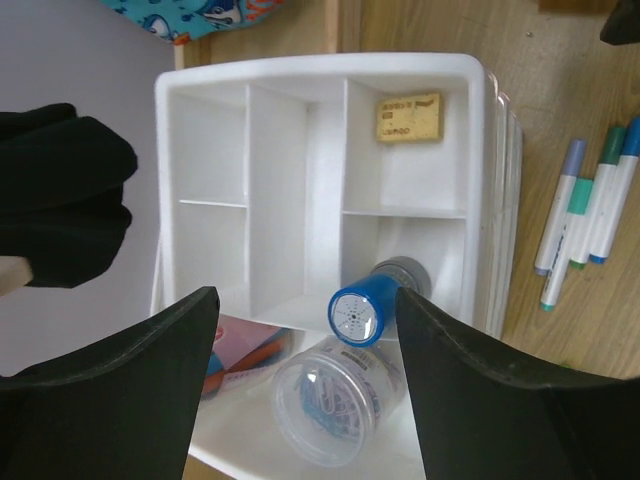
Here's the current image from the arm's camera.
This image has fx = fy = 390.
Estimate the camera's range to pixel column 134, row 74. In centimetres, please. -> Roughly 52.3 cm
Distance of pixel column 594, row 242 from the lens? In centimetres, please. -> Roughly 33.7 cm
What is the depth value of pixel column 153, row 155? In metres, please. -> Roughly 0.587 m
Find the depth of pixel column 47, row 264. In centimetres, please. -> Roughly 26.7 cm
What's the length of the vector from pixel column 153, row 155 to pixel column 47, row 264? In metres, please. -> Roughly 0.359 m
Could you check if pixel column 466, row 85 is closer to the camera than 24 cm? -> Yes
